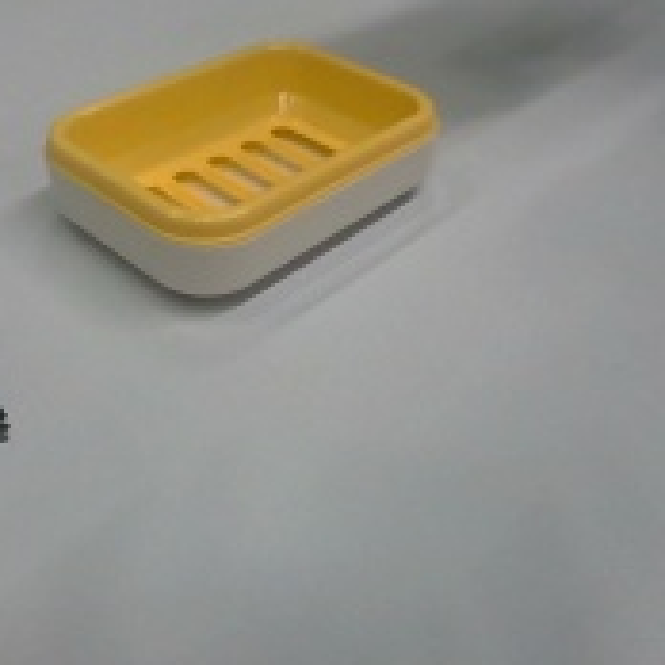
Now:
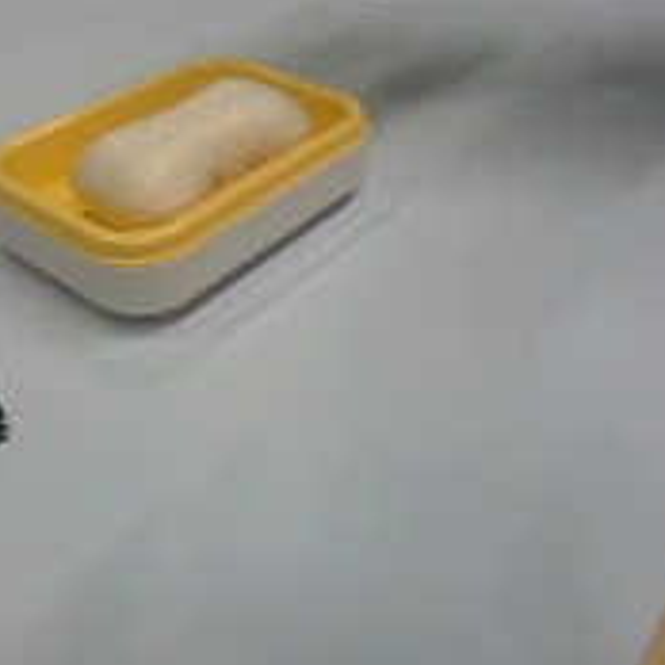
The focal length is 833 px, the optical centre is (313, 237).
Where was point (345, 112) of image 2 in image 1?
[416, 107]
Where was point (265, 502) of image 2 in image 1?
[323, 495]
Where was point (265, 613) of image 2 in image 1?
[322, 607]
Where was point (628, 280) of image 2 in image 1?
out of view
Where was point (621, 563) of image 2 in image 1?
out of view
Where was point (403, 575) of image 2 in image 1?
[463, 580]
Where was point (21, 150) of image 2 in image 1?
[88, 121]
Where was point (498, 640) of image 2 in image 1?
[560, 655]
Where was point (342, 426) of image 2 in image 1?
[401, 423]
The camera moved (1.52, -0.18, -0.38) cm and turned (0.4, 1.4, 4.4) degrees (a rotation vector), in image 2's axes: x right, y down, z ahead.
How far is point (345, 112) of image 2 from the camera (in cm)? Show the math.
In image 1: (416, 107)
Lens distortion: small
With the camera's turn undone = (416, 107) rotated by (-0.4, -1.4, -4.4) degrees = (385, 107)
Shift in x = 385 - 345 = 40 px
Pixels from centre = 385 - 313 = 72 px
Depth = (focal length · move right - pixels from centre · move ahead) / shift = (833 · 1.52 - 72 · (-0.38)) / 40 = (1266.16 - (-27.36)) / 40 = 1293.52 / 40 = 32.3 cm
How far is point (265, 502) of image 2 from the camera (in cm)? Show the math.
In image 1: (323, 495)
Lens distortion: small
With the camera's turn undone = (323, 495) rotated by (-0.4, -1.4, -4.4) degrees = (323, 501)
Shift in x = 323 - 265 = 58 px
Pixels from centre = 323 - 313 = 10 px
Depth = (focal length · move right - pixels from centre · move ahead) / shift = (833 · 1.52 - 10 · (-0.38)) / 58 = (1266.16 - (-3.8)) / 58 = 1269.96 / 58 = 21.9 cm
